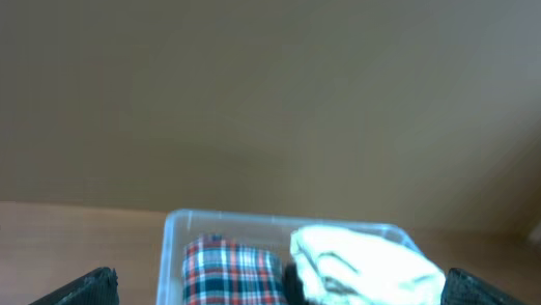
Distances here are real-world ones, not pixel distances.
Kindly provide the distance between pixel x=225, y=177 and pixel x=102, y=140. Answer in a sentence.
My estimate is 226 mm.

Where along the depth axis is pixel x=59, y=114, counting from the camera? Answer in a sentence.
It's 549 mm away.

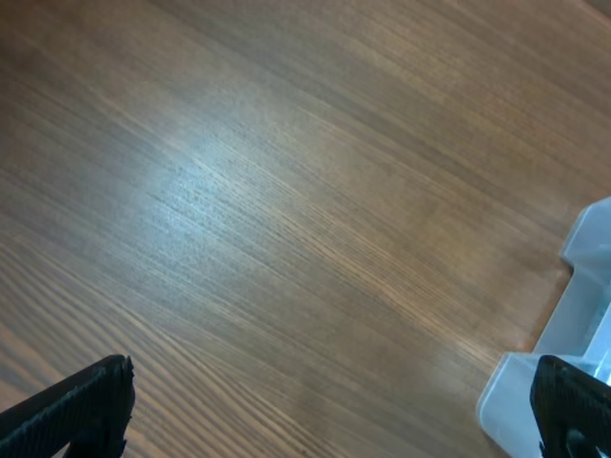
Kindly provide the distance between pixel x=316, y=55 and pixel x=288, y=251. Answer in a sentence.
My estimate is 186 mm.

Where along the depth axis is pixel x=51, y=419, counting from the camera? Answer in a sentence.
It's 72 mm away.

